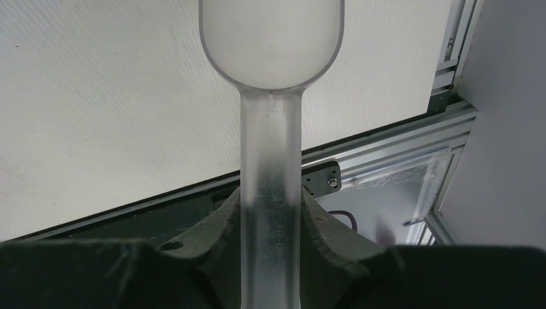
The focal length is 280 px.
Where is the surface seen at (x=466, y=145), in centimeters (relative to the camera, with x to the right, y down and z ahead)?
(31.4, -1.8, 44.8)

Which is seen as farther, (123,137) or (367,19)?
(123,137)

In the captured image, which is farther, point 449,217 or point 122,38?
point 449,217

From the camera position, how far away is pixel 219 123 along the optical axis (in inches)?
12.66

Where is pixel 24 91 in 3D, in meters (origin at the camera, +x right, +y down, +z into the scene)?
(-0.230, -0.061, 0.254)

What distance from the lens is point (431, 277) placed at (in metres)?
0.03

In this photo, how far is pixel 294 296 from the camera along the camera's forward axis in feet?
0.36

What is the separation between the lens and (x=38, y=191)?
341 millimetres

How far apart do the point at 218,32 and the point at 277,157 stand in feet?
0.16

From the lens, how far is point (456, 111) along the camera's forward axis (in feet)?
1.35

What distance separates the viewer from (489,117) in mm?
382

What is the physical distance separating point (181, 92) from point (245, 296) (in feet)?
0.75

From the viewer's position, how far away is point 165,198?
0.40 meters

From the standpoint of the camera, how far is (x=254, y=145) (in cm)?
10.9

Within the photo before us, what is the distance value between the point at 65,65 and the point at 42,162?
13.4 centimetres

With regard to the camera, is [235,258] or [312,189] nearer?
[235,258]

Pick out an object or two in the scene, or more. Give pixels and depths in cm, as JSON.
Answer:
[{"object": "scoop", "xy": [271, 38], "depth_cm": 9.9}]

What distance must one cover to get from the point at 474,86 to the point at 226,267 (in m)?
0.45
